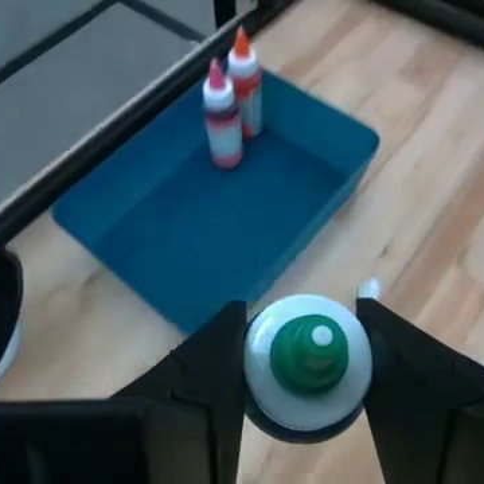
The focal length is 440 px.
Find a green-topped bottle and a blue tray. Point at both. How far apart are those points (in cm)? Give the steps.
Green-topped bottle: pixel (307, 352), depth ≈ 8.0 cm
Blue tray: pixel (163, 230), depth ≈ 44.1 cm
Gap across the image ≈ 11.7 cm
Depth gap = 44.1 − 8.0 = 36.1 cm
Total distance = √(gap across the image² + depth gap²) = √(11.7² + 36.1²) = 37.9 cm
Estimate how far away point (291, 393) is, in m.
0.084
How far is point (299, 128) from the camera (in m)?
0.470
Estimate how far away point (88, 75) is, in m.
1.668
